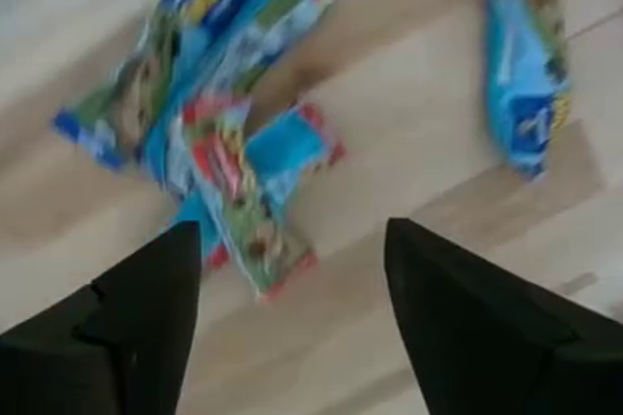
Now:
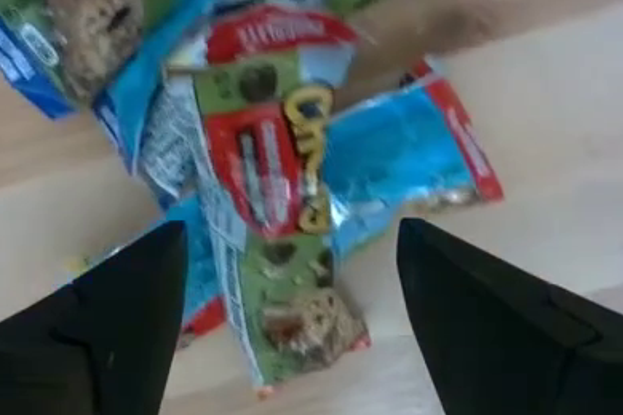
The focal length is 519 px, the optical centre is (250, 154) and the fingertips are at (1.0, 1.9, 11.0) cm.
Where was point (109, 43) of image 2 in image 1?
[138, 127]
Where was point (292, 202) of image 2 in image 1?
[237, 179]
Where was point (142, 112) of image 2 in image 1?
[162, 154]
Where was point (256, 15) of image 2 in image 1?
[202, 99]
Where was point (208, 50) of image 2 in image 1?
[183, 119]
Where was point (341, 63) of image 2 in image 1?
[240, 111]
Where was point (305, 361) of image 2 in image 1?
[279, 269]
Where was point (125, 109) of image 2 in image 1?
[153, 155]
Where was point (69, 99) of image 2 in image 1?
[124, 157]
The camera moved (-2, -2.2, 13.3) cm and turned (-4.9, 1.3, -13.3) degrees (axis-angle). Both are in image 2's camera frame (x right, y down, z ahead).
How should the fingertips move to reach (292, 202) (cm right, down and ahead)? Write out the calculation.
Match in image 1: (237, 179)
Lens distortion: small
Corrected for the turn = (237, 179) rotated by (4.9, -1.3, 13.3) degrees = (225, 130)
Shift in y = 130 - 202 = -72 px
Pixels from centre = 130 - 154 = -24 px
Depth = (focal length * move down - pixels from centre * move ahead) / shift = (519 * (-2.2) - (-24) * 13.3) / (-72) = (-1141.8 - (-319.2)) / (-72) = -822.6 / (-72) = 11.4 cm
Right of the camera = (x - centre x) * depth / focal length = (292 - 250) * 11.4 / 519 = 0.9 cm
Down from the camera = (y - centre y) * depth / focal length = (202 - 154) * 11.4 / 519 = 1.1 cm
From the fingertips = (right, down, depth) - fingertips = (0.9, 1.1, 11.4) - (1.0, 1.9, 11.0) = (-0.1, -0.8, 0.4) cm
Between the fingers? maybe
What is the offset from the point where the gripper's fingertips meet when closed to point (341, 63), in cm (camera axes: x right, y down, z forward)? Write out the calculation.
Match in image 1: (240, 111)
Lens distortion: small
Corrected for the turn = (240, 111) rotated by (4.9, -1.3, 13.3) degrees = (244, 64)
Shift in x = 244 - 341 = -97 px
Pixels from centre = 244 - 250 = -6 px
Depth = (focal length * move right - pixels from centre * move ahead) / shift = (519 * (-2) - (-6) * 13.3) / (-97) = (-1038 - (-79.8)) / (-97) = -958.2 / (-97) = 9.9 cm
Right of the camera = (x - centre x) * depth / focal length = (341 - 250) * 9.9 / 519 = 1.7 cm
Down from the camera = (y - centre y) * depth / focal length = (63 - 154) * 9.9 / 519 = -1.7 cm
From the fingertips = (right, down, depth) - fingertips = (1.7, -1.7, 9.9) - (1.0, 1.9, 11.0) = (0.7, -3.6, -1.1) cm
Between the fingers? no
